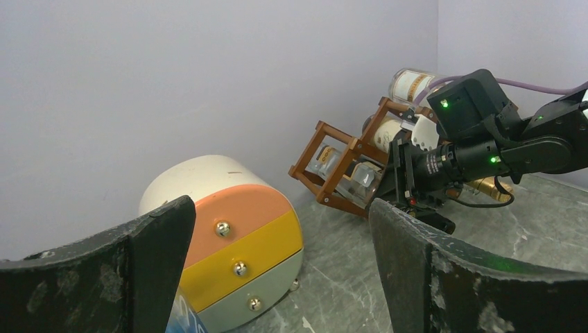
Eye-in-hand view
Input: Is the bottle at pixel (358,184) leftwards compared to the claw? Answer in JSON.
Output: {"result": false}
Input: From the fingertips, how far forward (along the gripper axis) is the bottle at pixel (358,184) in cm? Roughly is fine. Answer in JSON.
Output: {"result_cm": 22}
